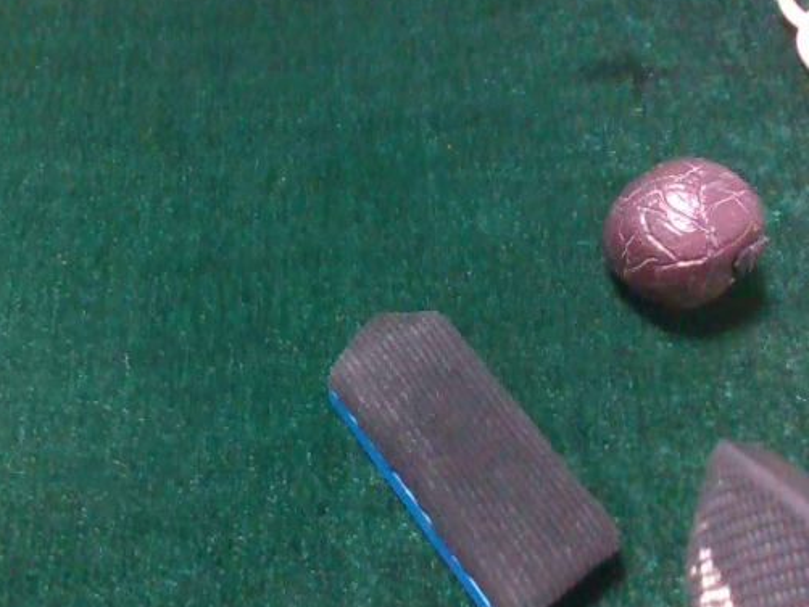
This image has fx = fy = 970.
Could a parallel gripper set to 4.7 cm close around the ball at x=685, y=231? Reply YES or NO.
NO
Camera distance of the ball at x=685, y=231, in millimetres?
377 mm
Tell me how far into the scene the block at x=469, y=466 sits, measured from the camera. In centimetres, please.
34.2 cm
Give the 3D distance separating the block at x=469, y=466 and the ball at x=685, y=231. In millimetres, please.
127 mm
